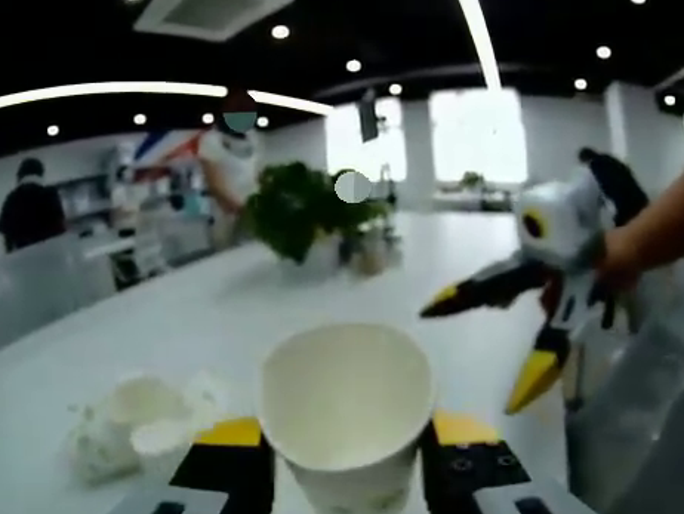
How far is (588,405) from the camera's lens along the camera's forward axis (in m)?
0.249

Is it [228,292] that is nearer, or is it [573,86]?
[228,292]

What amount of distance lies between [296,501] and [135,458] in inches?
6.71

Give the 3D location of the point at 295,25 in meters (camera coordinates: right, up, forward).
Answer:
(-0.520, 2.674, 2.894)

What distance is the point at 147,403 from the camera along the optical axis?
0.230 metres

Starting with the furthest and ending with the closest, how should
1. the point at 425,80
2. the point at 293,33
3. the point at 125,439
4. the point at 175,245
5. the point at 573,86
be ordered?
the point at 425,80 > the point at 573,86 > the point at 293,33 > the point at 175,245 > the point at 125,439

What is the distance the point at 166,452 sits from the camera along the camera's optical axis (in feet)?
0.569

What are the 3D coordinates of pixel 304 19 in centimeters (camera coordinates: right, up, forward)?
(-40.8, 266.4, 278.3)

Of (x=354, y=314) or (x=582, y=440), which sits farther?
(x=354, y=314)

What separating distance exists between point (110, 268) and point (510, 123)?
5.704 metres

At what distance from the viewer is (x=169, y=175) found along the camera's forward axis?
4509mm

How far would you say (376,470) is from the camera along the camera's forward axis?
2.85 inches

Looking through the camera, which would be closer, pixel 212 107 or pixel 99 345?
pixel 99 345

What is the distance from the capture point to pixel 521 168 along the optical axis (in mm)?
4412

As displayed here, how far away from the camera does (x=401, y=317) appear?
0.552 m

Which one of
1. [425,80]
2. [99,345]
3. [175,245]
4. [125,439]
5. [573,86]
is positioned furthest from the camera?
[425,80]

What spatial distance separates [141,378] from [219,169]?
1.312 metres

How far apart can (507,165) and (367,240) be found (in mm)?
4804

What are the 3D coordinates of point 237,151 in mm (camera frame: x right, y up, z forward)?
(-521, 537, 1473)

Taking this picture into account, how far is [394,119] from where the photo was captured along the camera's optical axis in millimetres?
5314

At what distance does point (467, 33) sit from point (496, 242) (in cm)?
363.1

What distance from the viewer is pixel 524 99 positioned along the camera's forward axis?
4.103m

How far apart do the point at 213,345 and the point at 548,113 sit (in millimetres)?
5583
